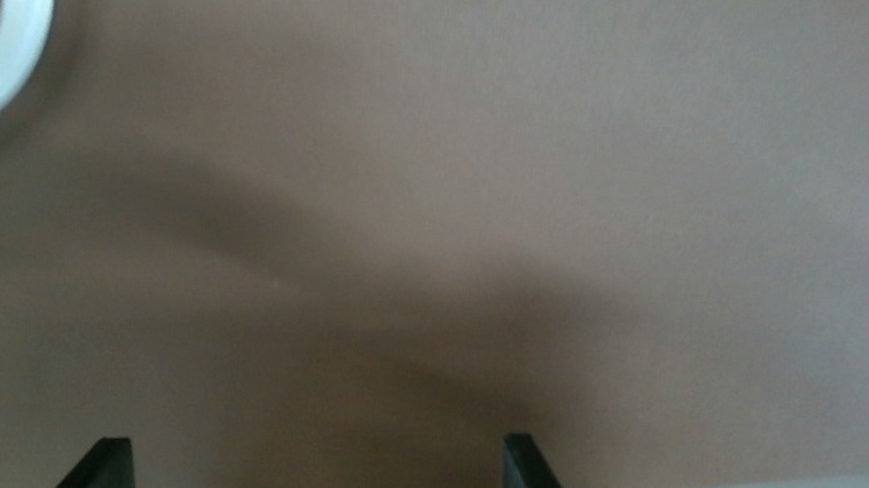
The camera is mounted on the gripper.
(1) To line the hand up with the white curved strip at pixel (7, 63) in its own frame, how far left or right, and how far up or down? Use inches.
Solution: left: 5, then up: 4
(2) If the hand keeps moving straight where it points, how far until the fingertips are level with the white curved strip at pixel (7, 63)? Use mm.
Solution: 81
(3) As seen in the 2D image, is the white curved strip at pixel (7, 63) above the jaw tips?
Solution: yes
